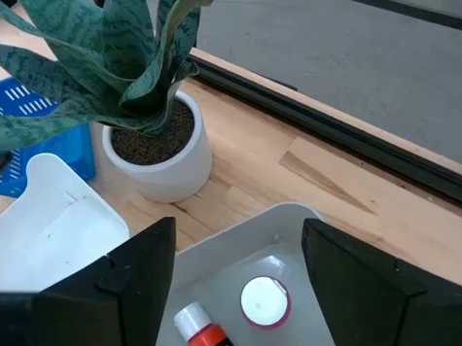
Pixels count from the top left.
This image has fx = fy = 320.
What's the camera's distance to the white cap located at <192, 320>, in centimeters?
25.2
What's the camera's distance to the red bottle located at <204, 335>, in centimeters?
24.3
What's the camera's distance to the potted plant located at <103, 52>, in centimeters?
22.0
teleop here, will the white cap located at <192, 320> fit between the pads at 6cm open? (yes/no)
yes
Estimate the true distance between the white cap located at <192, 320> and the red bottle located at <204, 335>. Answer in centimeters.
1.6
